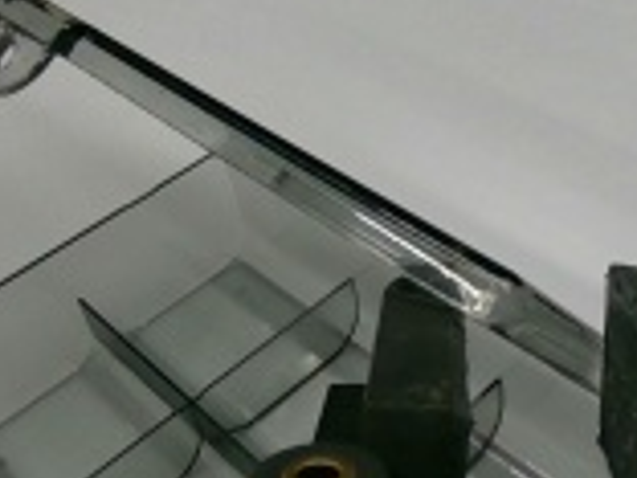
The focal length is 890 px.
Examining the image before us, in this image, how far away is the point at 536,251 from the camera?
297 mm

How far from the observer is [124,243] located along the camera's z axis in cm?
28.1

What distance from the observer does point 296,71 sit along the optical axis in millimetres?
406

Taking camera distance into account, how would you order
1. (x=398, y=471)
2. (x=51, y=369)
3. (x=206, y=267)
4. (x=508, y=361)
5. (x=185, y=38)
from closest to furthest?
(x=398, y=471) → (x=508, y=361) → (x=51, y=369) → (x=206, y=267) → (x=185, y=38)

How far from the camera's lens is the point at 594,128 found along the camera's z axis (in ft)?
1.113

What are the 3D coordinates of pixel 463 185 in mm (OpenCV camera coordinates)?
(55, -20, 329)

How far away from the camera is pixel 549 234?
30.1 centimetres

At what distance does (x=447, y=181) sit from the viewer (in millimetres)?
332

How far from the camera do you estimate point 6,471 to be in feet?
0.887

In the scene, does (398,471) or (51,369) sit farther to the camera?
(51,369)

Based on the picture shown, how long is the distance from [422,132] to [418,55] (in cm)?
5.8

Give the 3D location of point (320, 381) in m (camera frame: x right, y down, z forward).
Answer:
(0.001, 0.044, 0.272)

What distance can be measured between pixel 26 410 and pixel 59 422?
1.2 cm

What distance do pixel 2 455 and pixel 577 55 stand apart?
27.1cm

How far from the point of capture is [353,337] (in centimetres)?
27.9

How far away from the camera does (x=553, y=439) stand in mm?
238

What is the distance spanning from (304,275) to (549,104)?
132mm

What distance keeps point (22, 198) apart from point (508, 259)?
19.5 centimetres

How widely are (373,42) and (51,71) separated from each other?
0.151 metres

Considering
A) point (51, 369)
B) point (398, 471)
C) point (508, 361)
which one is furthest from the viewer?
point (51, 369)

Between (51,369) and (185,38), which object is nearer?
(51,369)

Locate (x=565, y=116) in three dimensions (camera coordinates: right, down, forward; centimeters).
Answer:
(9.9, -4.9, 34.8)
